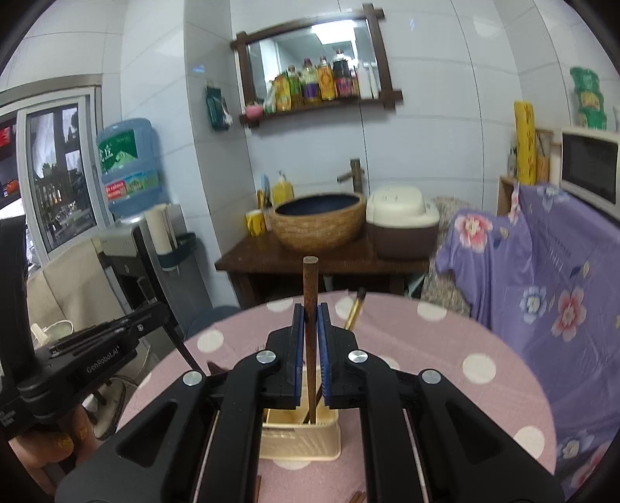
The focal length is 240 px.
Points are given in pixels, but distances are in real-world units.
dist the point at 242,113 to the point at 144,243: 768 millimeters
distance camera to the point at 310,279: 111 millimeters
the point at 399,115 z-depth: 892 millimeters
farther from lens, the point at 214,288 or the point at 144,243: the point at 214,288
line length the point at 268,195 to the point at 214,288: 527 millimeters
more remote of the point at 268,195 and the point at 188,214: the point at 268,195
estimated depth of the point at 242,113: 1015 millimeters
real distance the point at 310,279 to the point at 399,115: 1075 millimeters
